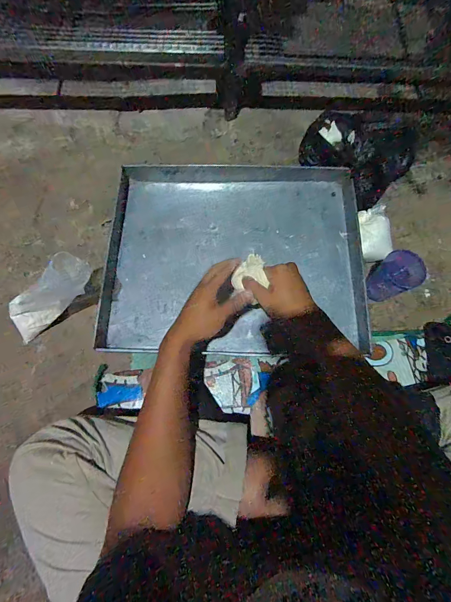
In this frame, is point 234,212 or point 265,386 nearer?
point 265,386

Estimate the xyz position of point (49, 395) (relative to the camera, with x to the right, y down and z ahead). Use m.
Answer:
(-0.339, 0.182, 0.593)

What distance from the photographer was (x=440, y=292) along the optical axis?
2.192 feet

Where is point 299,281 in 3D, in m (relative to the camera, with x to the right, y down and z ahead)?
(0.121, -0.032, 0.507)

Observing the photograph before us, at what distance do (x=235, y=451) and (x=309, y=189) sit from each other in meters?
0.574

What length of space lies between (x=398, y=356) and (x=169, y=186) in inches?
24.11

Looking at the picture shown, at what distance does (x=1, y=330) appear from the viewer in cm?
64.7

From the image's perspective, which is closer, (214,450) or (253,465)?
(214,450)

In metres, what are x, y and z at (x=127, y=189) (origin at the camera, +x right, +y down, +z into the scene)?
(-0.221, -0.254, 0.699)

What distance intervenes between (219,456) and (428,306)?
0.530 metres

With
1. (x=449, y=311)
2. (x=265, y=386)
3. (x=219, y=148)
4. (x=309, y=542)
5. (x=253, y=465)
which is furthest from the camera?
(x=219, y=148)

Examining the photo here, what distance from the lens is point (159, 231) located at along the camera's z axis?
2.268ft

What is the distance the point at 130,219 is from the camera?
2.261 feet

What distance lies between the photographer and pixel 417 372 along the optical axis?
60.1cm

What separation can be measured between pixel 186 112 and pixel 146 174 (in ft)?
0.785

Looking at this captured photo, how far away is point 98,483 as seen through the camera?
0.402m

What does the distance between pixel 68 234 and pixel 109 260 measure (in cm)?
15.2

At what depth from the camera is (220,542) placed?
1.306 ft

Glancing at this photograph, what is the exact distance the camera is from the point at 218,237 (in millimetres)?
692

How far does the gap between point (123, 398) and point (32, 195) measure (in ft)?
1.757

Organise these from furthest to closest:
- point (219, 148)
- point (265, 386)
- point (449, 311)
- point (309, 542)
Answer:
point (219, 148) → point (449, 311) → point (265, 386) → point (309, 542)

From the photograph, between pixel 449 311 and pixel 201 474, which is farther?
pixel 449 311

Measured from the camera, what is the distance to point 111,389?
56.6 cm
